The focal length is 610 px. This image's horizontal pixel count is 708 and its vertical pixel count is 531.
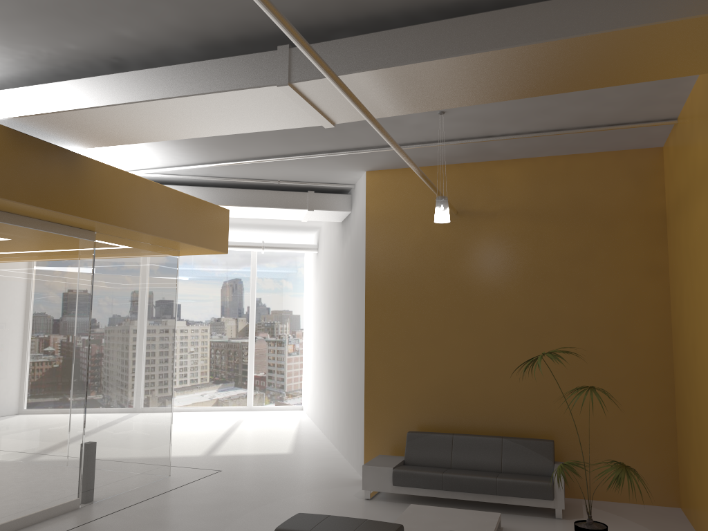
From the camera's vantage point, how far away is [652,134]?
24.4ft

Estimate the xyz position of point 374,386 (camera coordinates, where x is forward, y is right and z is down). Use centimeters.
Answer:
(884, 29, 175)

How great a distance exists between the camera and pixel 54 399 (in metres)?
6.90

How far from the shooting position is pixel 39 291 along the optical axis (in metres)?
6.74

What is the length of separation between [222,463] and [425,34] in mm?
7587

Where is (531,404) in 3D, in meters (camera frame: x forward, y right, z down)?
(8.11, 2.35, 1.84)

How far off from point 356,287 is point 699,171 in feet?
17.0

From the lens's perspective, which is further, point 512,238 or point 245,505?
point 512,238

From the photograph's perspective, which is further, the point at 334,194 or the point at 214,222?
the point at 334,194

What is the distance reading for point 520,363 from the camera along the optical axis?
8212 mm

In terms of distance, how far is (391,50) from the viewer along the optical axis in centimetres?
456

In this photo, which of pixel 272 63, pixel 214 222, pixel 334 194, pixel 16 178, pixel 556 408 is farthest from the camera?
pixel 334 194

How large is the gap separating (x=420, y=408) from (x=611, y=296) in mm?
2954

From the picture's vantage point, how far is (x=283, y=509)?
7198mm

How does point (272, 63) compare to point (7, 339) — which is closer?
point (272, 63)

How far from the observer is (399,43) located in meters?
4.55

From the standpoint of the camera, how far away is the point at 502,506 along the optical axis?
7426 mm

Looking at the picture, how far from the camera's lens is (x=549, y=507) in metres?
6.95

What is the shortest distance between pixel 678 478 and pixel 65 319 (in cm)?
756

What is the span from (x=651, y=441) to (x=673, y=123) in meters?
3.85

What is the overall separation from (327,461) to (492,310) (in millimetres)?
3802

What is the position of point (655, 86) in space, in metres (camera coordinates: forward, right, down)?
(6.01, 2.96, -1.76)

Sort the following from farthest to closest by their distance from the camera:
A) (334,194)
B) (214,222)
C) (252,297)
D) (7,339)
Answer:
(252,297), (334,194), (214,222), (7,339)
